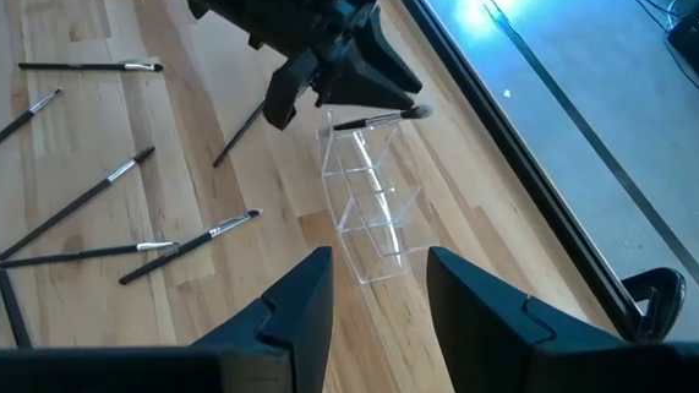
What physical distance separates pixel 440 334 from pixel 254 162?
1.167 feet

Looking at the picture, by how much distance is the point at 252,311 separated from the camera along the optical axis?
0.225 ft

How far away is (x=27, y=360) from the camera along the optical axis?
0.034 m

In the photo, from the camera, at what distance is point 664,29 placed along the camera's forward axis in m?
2.353

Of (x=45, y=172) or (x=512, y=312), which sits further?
(x=45, y=172)

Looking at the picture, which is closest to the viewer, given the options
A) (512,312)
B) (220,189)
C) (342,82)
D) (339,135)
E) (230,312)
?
(512,312)

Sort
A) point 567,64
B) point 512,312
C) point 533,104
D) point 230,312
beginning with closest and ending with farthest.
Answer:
point 512,312 < point 230,312 < point 533,104 < point 567,64

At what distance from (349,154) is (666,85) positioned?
7.934ft

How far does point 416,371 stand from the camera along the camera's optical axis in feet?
1.159

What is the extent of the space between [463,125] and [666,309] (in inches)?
11.30

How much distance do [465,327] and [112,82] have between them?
18.85 inches

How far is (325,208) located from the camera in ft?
1.354

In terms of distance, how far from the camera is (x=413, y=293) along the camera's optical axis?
38.7 cm

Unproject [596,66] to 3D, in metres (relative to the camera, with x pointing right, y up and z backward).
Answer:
(1.298, 0.681, -2.065)

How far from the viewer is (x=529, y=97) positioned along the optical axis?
73.11 inches

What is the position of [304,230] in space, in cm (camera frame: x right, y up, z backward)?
(-4.5, -3.4, -39.6)

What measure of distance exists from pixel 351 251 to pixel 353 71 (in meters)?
0.176

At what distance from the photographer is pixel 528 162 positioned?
47.5 cm

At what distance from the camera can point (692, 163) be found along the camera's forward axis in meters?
1.837

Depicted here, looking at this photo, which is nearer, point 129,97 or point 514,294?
point 514,294

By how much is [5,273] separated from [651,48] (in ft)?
9.556

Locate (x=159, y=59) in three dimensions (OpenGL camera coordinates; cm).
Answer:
(-22.3, 16.1, -46.3)

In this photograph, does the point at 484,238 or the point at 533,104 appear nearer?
the point at 484,238
